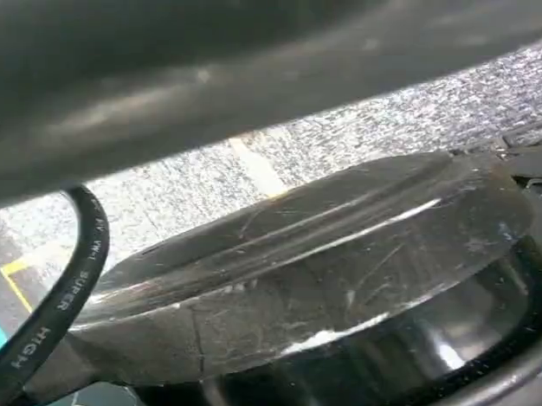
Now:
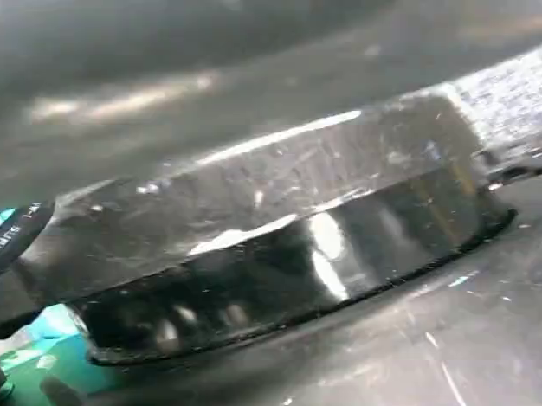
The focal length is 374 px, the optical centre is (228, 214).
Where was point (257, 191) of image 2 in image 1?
[349, 291]
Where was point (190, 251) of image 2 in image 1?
[280, 351]
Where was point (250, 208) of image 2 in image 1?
[343, 308]
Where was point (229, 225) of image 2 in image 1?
[322, 325]
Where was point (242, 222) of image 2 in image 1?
[335, 322]
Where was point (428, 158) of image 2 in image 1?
[502, 241]
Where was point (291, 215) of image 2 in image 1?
[384, 314]
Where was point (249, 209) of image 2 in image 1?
[342, 309]
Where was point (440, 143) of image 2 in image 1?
[509, 222]
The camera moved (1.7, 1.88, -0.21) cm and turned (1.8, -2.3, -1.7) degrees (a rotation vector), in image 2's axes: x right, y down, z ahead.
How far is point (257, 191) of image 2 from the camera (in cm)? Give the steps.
Match in image 1: (349, 291)
Lens distortion: small
Corrected for the turn = (349, 291) rotated by (-1.8, 2.3, 1.7) degrees = (364, 308)
Disparity in y = 308 - 191 = 117 px
Pixels from centre = 308 - 214 = 94 px
Depth = (focal length * move down - pixels from centre * move ahead) / disparity = (374 * 1.88 - 94 * (-0.21)) / 117 = (703.12 - (-19.74)) / 117 = 722.86 / 117 = 6.2 cm
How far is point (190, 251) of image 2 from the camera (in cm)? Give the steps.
Match in image 1: (280, 351)
Lens distortion: small
Corrected for the turn = (280, 351) rotated by (-1.8, 2.3, 1.7) degrees = (292, 367)
Disparity in y = 367 - 251 = 116 px
Pixels from centre = 367 - 214 = 153 px
Depth = (focal length * move down - pixels from centre * move ahead) / disparity = (374 * 1.88 - 153 * (-0.21)) / 116 = (703.12 - (-32.13)) / 116 = 735.25 / 116 = 6.3 cm
